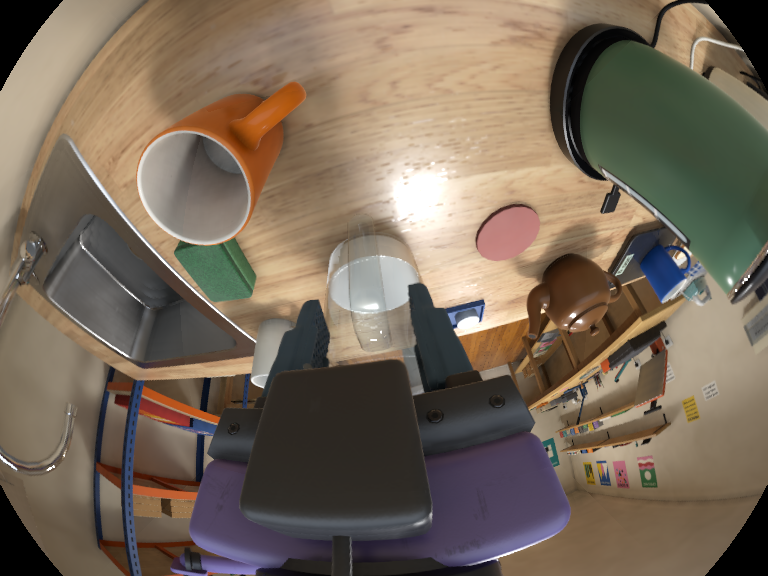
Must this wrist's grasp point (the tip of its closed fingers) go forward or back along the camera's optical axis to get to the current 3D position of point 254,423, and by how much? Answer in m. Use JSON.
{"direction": "back", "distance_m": 0.092}

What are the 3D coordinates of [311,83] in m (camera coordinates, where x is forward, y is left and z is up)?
(0.146, 0.054, 0.152)

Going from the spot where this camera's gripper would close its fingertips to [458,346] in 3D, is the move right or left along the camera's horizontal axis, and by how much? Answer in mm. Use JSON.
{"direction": "right", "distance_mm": 40}

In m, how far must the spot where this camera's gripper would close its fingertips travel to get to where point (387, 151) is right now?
0.139

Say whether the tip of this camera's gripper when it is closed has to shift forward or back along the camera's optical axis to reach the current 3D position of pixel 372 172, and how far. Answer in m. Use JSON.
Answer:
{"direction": "forward", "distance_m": 0.059}

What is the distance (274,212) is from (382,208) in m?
0.108

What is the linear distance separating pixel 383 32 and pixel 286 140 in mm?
116

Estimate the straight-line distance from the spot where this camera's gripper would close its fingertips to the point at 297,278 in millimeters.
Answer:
188

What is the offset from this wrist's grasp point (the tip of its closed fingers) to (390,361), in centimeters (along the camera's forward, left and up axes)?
(-10.3, -1.2, -0.2)

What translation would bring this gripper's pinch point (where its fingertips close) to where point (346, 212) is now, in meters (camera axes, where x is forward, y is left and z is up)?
(0.091, 0.027, 0.089)

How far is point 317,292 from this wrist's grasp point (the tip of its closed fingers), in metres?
0.201

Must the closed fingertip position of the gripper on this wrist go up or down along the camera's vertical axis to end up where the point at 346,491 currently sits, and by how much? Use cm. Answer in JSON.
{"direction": "down", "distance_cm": 1.6}

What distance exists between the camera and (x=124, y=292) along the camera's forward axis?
1.586 ft

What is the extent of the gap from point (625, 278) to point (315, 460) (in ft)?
2.131

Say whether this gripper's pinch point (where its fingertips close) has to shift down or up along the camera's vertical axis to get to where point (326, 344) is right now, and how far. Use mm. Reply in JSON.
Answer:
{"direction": "down", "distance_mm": 19}

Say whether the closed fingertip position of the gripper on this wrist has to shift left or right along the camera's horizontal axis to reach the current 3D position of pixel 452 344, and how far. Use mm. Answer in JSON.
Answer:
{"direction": "right", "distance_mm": 38}

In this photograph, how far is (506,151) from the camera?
0.675ft

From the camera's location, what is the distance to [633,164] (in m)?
0.113

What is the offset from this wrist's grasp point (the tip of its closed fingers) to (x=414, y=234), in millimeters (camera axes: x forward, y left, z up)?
(124, -44, 73)

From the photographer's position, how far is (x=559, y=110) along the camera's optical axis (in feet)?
0.502
